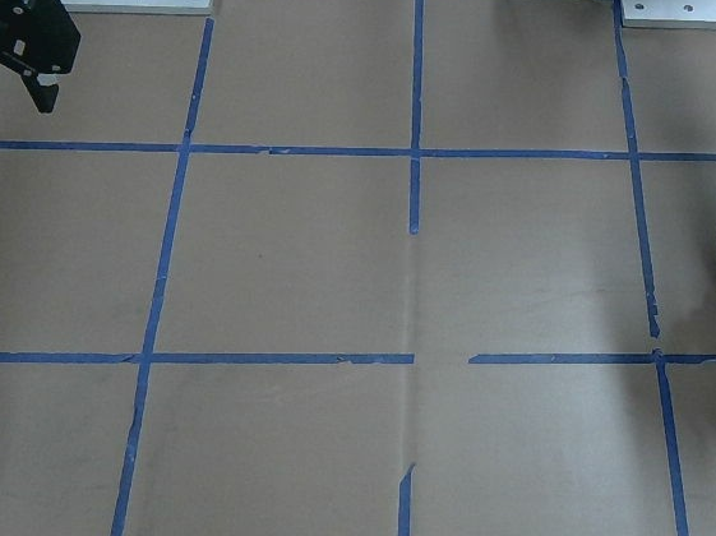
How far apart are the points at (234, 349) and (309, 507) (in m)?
0.171
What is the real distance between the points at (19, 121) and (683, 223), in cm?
72.5
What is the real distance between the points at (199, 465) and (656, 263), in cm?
48.0
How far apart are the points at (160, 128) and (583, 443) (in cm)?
56.1
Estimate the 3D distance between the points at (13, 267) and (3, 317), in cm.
5.2
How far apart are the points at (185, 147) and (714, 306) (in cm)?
58.3
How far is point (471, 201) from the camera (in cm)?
94.4
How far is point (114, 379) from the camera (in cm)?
83.1
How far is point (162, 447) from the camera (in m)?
0.801
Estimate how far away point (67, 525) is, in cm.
76.6
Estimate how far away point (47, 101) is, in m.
0.550
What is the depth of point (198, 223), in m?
0.916
